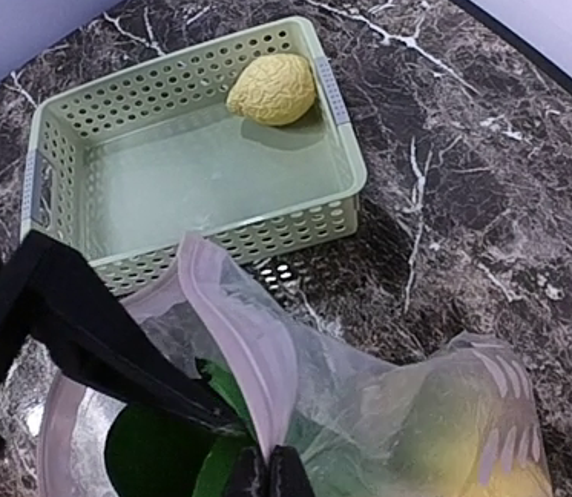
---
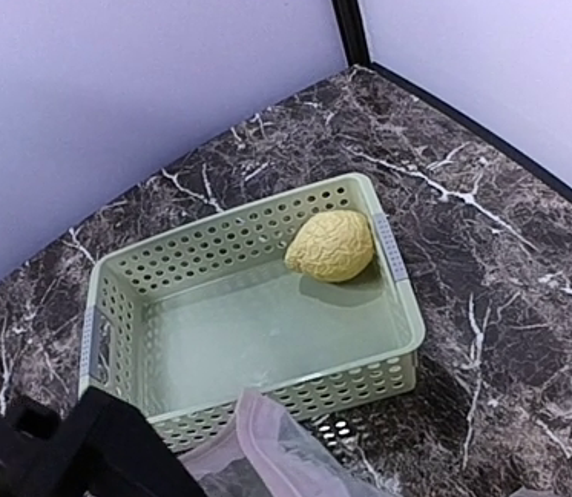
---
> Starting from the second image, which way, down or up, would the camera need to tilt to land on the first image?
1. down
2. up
1.
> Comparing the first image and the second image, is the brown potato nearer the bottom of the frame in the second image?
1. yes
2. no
1.
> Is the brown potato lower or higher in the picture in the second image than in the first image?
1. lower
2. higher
1.
